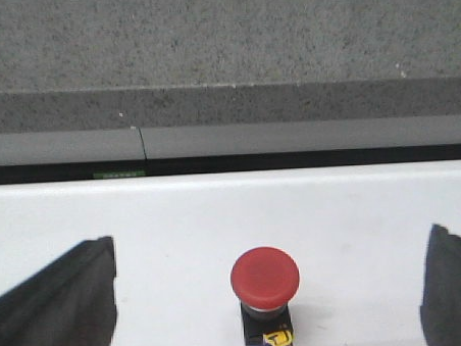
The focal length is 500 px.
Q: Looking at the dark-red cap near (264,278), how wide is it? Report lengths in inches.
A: 1.5
